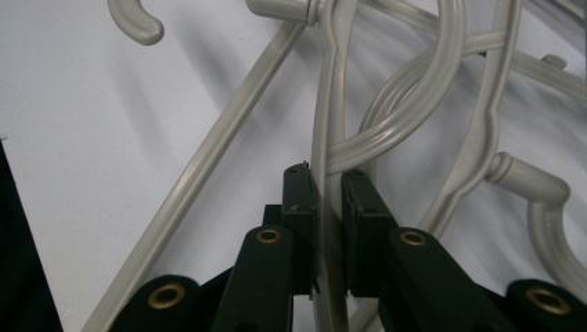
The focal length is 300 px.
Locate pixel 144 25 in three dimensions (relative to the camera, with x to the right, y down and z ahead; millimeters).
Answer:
(-45, -43, 92)

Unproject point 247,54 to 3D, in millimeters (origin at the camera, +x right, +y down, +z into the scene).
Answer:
(-25, -61, 166)

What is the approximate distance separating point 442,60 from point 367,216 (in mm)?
54

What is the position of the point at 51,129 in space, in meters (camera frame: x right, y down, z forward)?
(-0.122, -0.019, 0.151)

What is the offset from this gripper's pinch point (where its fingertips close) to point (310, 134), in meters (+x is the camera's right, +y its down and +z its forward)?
(0.000, -0.022, 0.038)

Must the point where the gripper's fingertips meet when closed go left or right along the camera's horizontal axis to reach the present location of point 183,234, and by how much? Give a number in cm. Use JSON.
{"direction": "left", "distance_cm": 5.7}

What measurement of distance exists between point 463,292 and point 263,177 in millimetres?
103

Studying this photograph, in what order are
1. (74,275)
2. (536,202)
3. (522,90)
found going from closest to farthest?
(536,202) → (74,275) → (522,90)

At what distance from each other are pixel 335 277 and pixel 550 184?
0.07 metres

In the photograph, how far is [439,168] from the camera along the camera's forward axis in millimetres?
144

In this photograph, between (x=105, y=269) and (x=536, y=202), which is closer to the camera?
(x=536, y=202)

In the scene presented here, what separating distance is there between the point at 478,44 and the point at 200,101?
5.07 inches

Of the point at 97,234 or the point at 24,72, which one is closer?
the point at 97,234

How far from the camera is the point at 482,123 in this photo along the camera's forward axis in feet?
0.35

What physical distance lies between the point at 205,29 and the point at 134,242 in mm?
120

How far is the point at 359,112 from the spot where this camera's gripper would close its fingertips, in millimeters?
59

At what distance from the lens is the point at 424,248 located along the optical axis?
6.3 centimetres

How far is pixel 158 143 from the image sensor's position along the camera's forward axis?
0.15 meters

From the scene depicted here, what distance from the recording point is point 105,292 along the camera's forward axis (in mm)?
125

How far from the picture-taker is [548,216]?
0.10m

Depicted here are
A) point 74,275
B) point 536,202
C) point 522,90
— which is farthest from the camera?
point 522,90

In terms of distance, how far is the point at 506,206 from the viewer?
0.453 feet

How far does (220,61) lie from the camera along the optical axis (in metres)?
0.16

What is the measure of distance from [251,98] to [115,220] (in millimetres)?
84

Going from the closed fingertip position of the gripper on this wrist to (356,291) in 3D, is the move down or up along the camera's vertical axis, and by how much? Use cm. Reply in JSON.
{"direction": "down", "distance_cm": 2.4}

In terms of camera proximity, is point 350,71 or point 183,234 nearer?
point 183,234

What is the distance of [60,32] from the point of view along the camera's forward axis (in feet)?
0.56
